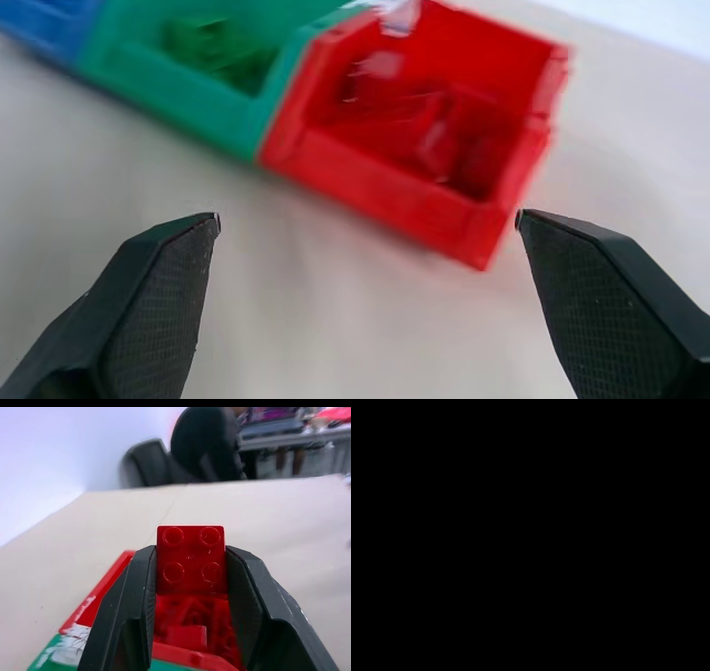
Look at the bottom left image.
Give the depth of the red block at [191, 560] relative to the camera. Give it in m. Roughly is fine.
0.09 m
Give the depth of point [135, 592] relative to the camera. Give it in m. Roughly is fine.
0.07 m
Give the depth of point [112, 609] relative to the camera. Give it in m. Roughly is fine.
0.06 m
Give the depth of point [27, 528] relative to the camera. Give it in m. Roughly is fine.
0.61 m
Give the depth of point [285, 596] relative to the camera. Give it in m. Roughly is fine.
0.06 m
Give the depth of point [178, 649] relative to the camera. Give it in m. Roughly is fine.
0.16 m
